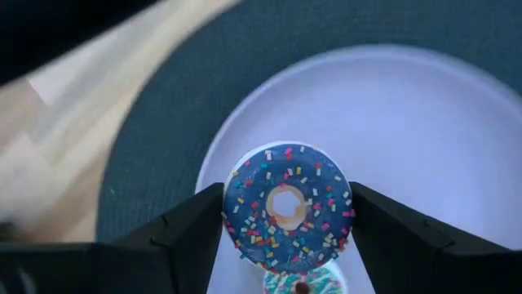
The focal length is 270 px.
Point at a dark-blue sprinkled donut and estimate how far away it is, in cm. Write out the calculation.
Location: (286, 207)
Endpoints: (258, 148), (317, 266)
Size in pixels = √((317 - 258)² + (266 - 148)²) = 132 px
Actual size ≈ 4.8 cm
Distance from the camera = focal length × actual size / size in pixels = 270 × 4.8 / 132 = 9.8 cm
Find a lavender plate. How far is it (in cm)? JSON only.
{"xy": [424, 122], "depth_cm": 15.9}
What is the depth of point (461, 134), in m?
0.15
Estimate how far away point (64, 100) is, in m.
0.22
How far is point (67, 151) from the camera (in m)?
0.22
